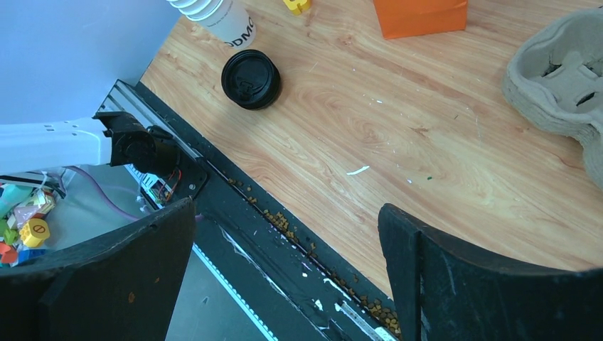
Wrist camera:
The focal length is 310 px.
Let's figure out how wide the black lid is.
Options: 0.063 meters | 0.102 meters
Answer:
0.102 meters
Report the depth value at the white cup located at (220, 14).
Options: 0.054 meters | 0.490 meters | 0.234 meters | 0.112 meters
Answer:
0.490 meters
